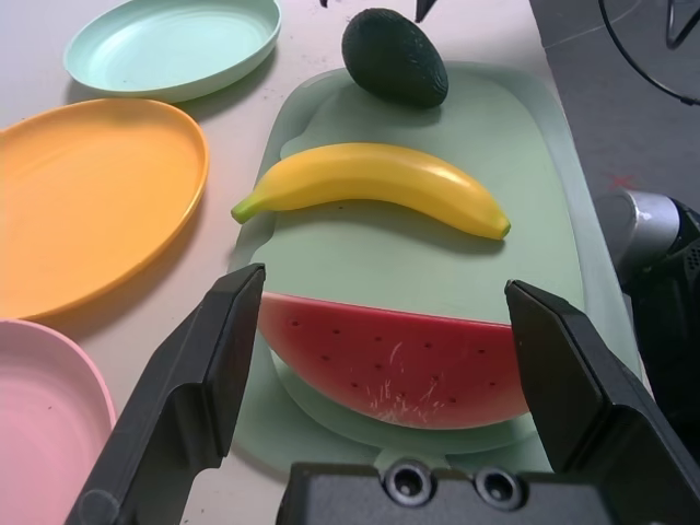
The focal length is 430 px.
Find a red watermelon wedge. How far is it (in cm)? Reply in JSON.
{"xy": [405, 369], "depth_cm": 14.8}
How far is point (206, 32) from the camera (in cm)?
43.8
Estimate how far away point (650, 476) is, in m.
0.072
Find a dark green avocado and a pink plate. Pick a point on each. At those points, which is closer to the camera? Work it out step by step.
Dark green avocado: at (392, 60), depth ≈ 30.9 cm
Pink plate: at (57, 410), depth ≈ 21.3 cm
Comparison: 21.3 < 30.9
Closer: pink plate
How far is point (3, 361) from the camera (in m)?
0.228
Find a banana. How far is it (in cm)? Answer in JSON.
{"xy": [407, 177], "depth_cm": 24.7}
